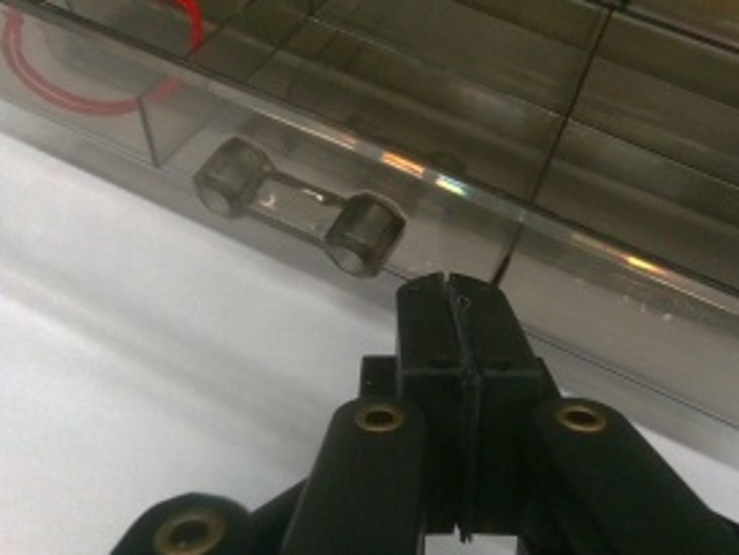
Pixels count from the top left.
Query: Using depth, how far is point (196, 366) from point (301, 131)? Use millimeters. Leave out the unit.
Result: 75
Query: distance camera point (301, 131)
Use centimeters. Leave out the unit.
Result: 8.9
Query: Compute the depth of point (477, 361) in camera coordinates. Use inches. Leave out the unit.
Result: 2.9
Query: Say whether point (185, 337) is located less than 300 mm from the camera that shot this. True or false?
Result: True.
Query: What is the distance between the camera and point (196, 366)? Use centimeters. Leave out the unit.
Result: 14.1
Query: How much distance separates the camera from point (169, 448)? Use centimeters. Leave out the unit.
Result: 13.0
